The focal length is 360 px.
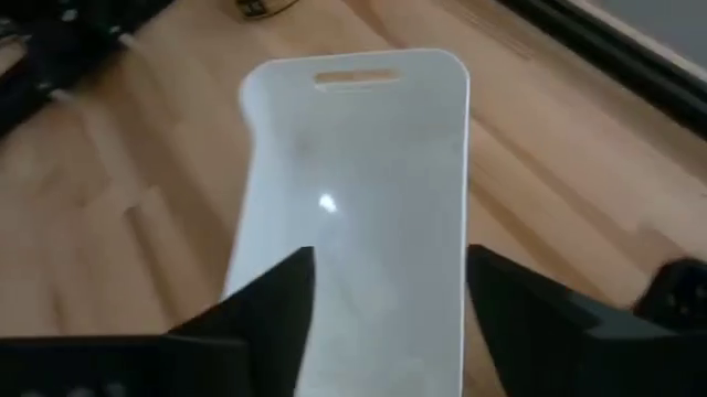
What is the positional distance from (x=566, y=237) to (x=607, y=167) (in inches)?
2.43

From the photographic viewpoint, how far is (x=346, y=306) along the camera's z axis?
0.267 m

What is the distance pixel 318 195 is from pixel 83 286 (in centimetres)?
25.2

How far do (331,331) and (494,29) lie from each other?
0.960ft

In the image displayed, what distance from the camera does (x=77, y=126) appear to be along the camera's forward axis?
1.377 feet

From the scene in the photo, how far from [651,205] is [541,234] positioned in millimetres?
73

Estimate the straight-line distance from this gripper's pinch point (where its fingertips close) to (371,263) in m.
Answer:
0.166

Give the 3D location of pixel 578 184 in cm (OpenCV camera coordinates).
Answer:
(16.0, -1.1, 25.8)

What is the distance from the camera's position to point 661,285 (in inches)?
7.05

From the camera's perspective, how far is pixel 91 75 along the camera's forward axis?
445mm

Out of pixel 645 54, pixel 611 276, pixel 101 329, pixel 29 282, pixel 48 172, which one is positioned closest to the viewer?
pixel 611 276

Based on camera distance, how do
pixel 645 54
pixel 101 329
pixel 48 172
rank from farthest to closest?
pixel 48 172 > pixel 101 329 > pixel 645 54

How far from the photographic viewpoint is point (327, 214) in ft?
0.970

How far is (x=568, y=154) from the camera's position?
0.266m

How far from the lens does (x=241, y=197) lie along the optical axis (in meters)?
0.327

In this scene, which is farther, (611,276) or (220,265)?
(220,265)

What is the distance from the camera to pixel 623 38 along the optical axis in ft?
0.897

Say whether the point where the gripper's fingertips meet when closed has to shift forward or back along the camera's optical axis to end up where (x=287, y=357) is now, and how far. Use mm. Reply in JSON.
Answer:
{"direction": "back", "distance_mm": 33}

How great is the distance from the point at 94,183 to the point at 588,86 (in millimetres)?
485

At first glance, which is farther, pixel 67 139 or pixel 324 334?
pixel 67 139

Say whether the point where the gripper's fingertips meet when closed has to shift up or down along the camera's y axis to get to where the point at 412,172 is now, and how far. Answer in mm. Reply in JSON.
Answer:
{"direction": "up", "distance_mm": 40}

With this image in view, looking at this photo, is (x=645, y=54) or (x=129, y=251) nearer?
(x=645, y=54)

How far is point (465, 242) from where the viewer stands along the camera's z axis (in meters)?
0.257

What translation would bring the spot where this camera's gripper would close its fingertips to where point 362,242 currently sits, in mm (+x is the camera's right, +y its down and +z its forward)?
(-7, 15, 171)

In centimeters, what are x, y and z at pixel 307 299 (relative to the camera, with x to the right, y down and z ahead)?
(-1.3, 2.5, 9.1)

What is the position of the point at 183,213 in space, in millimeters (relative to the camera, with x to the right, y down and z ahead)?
(-167, 13, 338)

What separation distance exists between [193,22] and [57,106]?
0.204 metres
